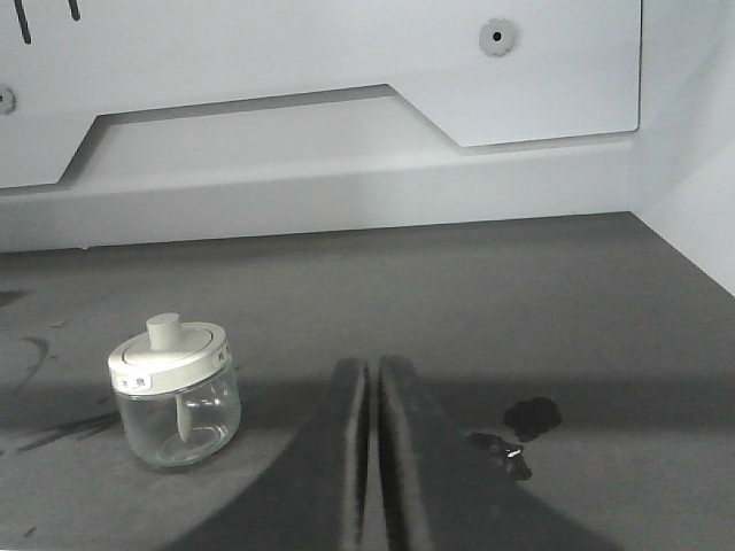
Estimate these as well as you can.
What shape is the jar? Round, roughly cylindrical
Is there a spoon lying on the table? No, there isn't.
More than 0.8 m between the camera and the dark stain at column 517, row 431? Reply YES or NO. NO
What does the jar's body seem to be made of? Clear glass or plastic
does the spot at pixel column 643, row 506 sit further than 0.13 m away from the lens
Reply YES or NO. YES
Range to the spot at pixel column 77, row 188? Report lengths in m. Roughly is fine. 1.08
